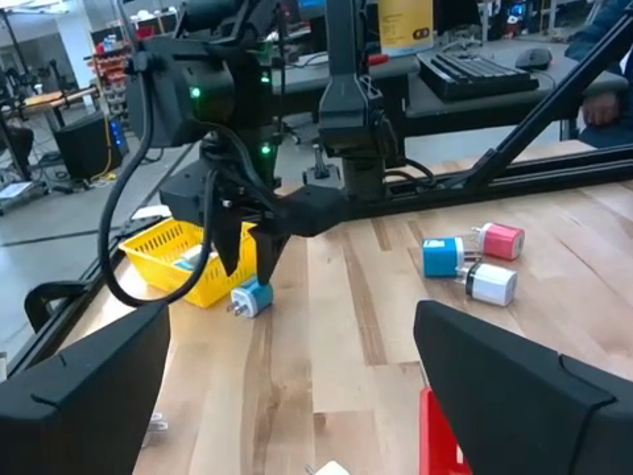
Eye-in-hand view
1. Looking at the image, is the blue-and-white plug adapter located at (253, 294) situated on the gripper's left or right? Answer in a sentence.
The lateral correction needed for the blue-and-white plug adapter located at (253, 294) is to the left.
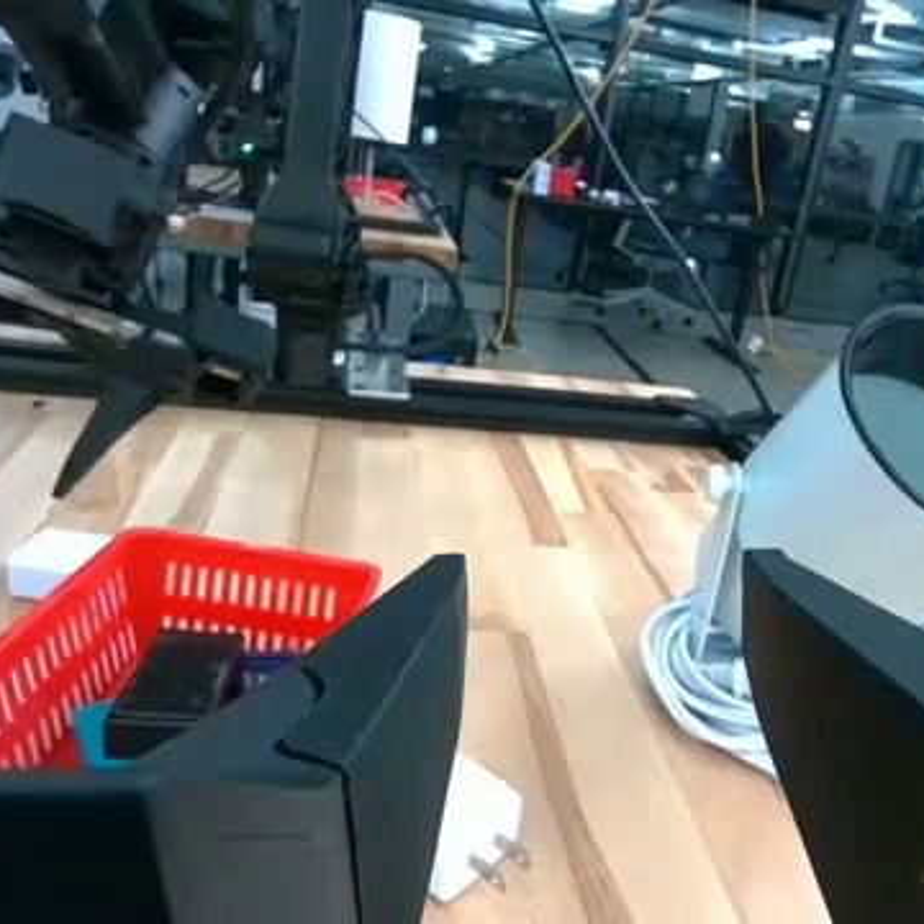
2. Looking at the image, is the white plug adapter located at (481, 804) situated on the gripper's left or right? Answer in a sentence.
The lateral correction needed for the white plug adapter located at (481, 804) is to the left.
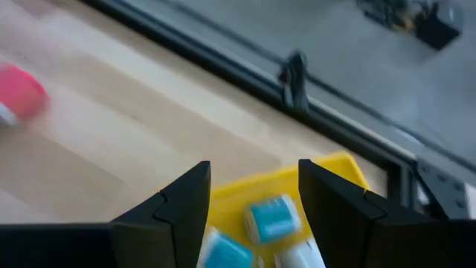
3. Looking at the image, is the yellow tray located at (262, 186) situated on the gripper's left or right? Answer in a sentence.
The lateral correction needed for the yellow tray located at (262, 186) is to the right.
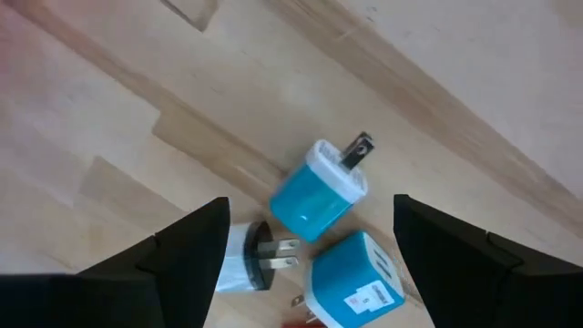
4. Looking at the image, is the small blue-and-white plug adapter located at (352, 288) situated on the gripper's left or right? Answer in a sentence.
The lateral correction needed for the small blue-and-white plug adapter located at (352, 288) is to the right.
